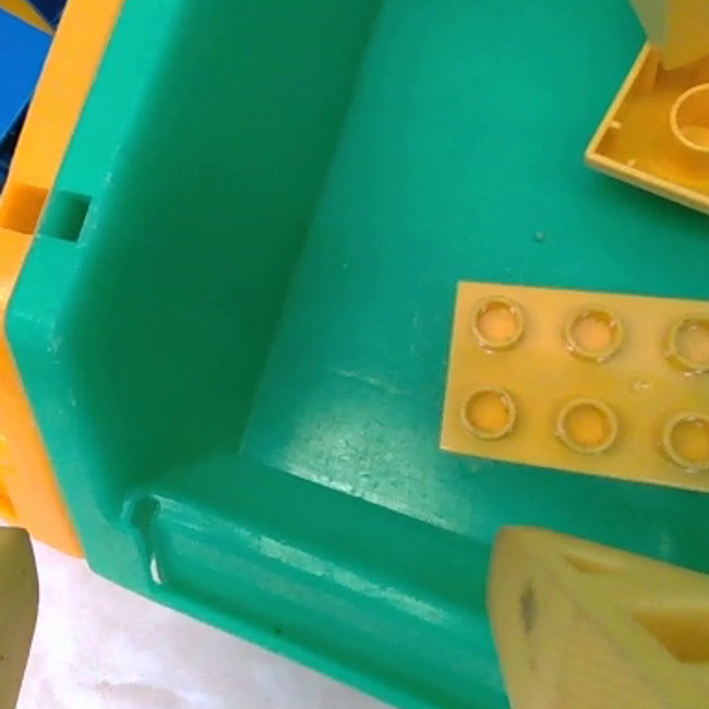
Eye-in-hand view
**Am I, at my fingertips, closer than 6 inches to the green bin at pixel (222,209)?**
yep

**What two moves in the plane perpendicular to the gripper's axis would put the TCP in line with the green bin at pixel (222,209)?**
0.3 inches to the left and 1.2 inches up

